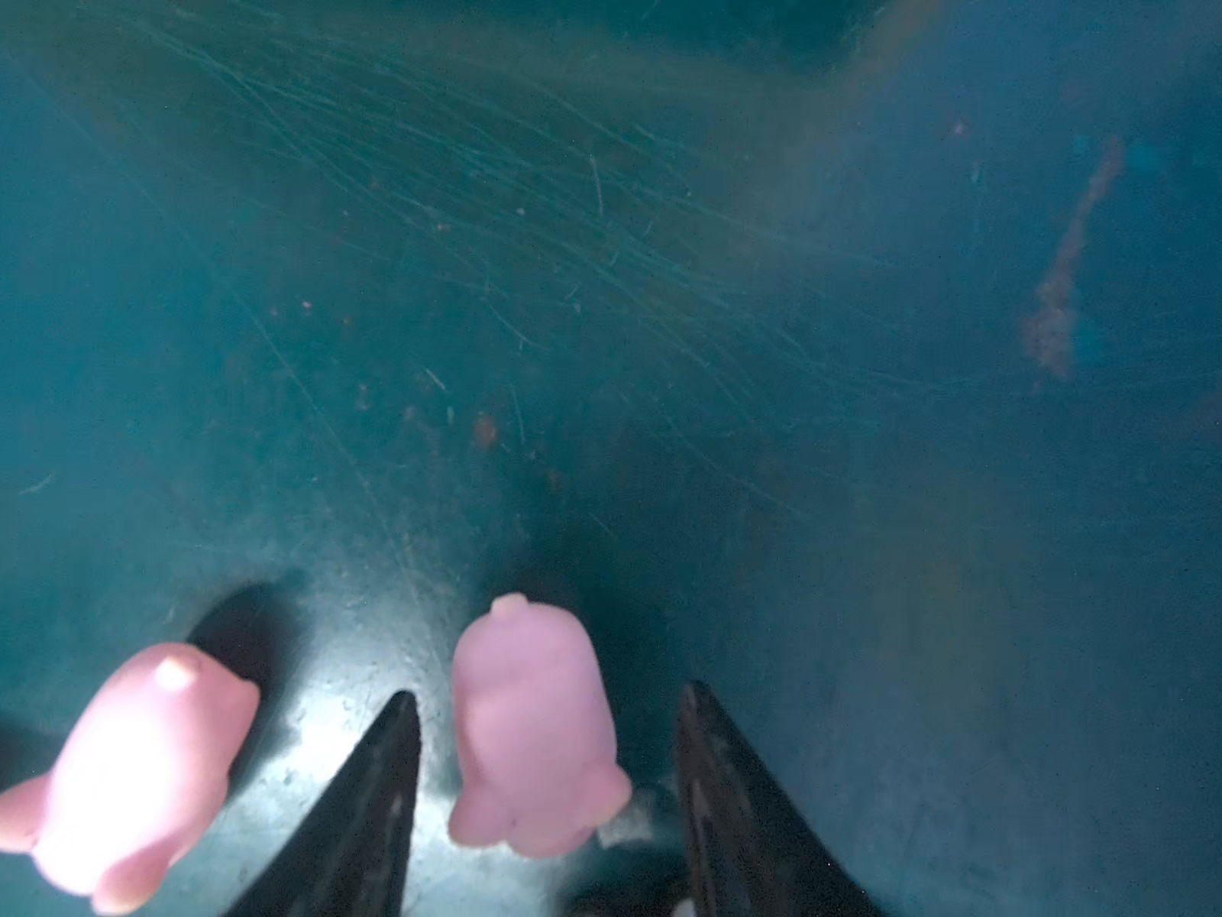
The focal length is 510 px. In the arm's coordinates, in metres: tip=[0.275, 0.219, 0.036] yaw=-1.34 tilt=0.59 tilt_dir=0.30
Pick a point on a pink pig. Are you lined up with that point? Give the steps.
Pink pig: at (116, 813)
Spot straight below the gripper: (530, 715)
Gap right in the image ~ -0.078 m
Gap up in the image ~ -0.019 m
Image right, in the arm's axes = (cos(yaw), sin(yaw)) = (cos(-1.34), sin(-1.34)) = (0.229, -0.973)
Image up, in the arm's axes = (-sin(yaw), cos(yaw)) = (0.973, 0.229)
Move = gap right * image right + gap up * image up = -0.078 * (0.229, -0.973) + (-0.019) * (0.973, 0.229) = (-0.036, 0.072) m
Goal = tip + move = (0.275, 0.219) + (-0.036, 0.072) = (0.239, 0.291) m
Distance to move = sqrt((-0.036)**2 + 0.072**2) = 0.080 m
Lined up (within 0.02 m)? 0.080 >= 0.02, so no
